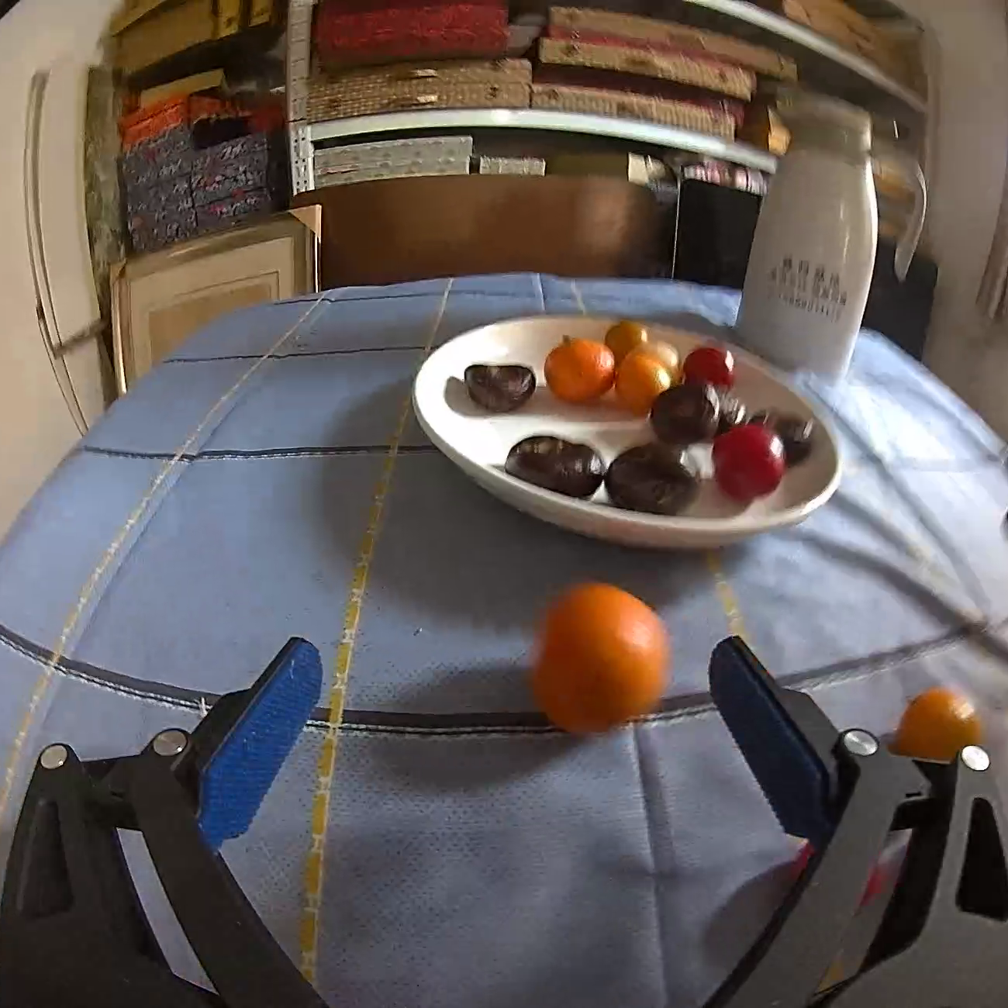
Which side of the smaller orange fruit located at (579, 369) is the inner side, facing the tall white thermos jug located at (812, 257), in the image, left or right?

right

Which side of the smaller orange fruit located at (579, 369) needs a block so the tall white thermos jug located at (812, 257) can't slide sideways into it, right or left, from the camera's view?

right

